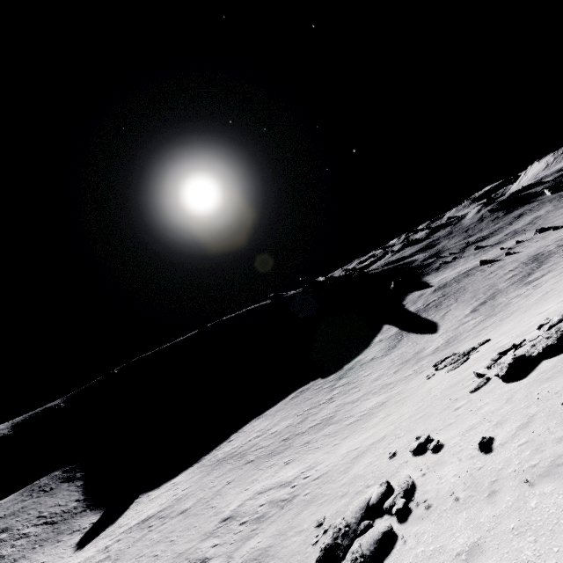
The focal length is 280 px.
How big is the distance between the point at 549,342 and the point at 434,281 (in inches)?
2432

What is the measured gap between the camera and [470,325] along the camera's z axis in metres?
31.1

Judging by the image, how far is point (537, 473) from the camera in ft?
19.1

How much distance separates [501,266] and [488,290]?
35.9 feet

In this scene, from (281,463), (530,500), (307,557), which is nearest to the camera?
(530,500)

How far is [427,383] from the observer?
2206 centimetres

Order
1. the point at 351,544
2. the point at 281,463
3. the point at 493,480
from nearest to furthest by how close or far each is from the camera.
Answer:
the point at 493,480 → the point at 351,544 → the point at 281,463

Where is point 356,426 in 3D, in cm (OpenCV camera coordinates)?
(603, 1161, 2258)

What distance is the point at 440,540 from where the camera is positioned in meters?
6.31

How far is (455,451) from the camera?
896cm

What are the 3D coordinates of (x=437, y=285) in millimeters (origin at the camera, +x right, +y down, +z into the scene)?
(32380, 821, 58375)

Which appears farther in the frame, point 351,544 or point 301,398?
point 301,398

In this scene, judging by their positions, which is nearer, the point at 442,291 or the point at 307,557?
the point at 307,557

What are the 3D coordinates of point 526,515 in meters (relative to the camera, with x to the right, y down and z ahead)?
(4.54, 4.33, 5.21)

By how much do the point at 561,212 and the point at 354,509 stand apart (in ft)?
311

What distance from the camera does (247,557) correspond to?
44.9 ft

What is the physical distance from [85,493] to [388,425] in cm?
5241

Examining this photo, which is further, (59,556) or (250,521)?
(59,556)

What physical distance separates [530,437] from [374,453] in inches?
391

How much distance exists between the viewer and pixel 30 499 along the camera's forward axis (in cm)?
4750

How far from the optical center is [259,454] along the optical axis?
1097 inches

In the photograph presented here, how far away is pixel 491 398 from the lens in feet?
34.2

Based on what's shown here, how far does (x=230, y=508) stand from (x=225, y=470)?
9.75 metres
